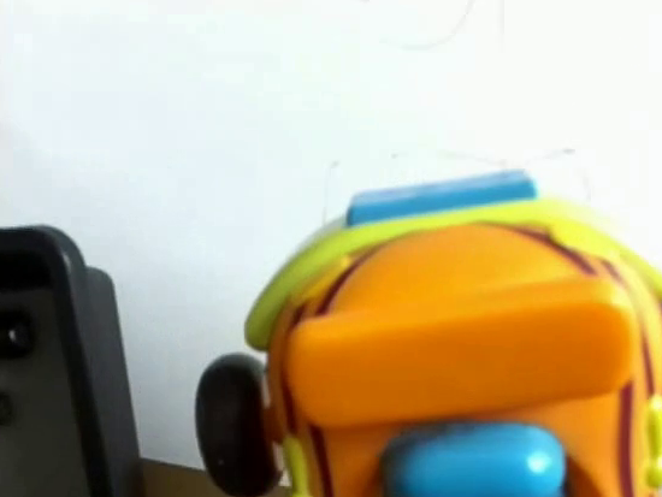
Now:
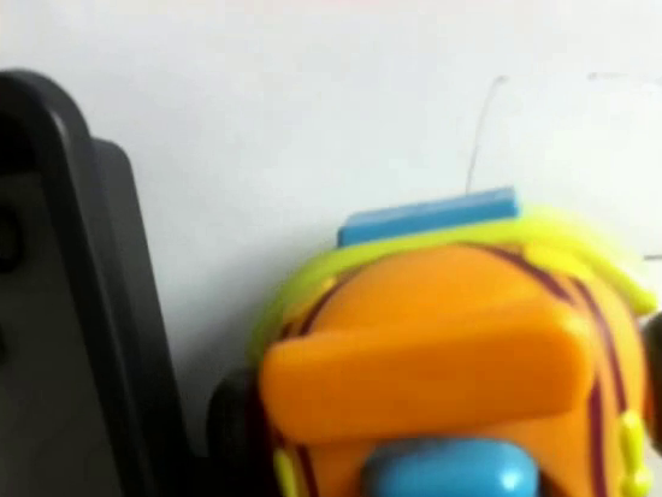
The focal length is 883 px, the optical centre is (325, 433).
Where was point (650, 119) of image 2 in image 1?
hidden
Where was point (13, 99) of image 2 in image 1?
[33, 241]
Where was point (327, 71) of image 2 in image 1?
[252, 228]
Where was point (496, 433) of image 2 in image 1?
moved
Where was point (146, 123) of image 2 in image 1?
[126, 257]
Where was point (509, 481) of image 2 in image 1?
moved
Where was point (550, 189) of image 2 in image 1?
hidden
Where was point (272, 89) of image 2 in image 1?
[214, 238]
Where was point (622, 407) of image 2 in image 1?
moved
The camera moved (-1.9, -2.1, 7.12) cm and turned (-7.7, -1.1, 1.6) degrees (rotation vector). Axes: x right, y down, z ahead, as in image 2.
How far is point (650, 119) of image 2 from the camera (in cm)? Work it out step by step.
In image 1: hidden, so can't triangulate
Depth ≈ 16.6 cm
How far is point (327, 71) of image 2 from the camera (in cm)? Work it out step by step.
In image 1: (252, 228)
Lens distortion: small
With the camera's turn undone = (252, 228) rotated by (7.7, 1.1, -1.6) degrees = (259, 101)
Disparity in x = 259 - 327 = -68 px
Pixels from centre = 259 - 325 = -66 px
Depth = (focal length × move right - pixels from centre × move ahead) / disparity = (883 × (-1.9) - (-66) × 7.12) / (-68) = (-1677.7 - (-469.92)) / (-68) = -1207.78 / (-68) = 17.8 cm
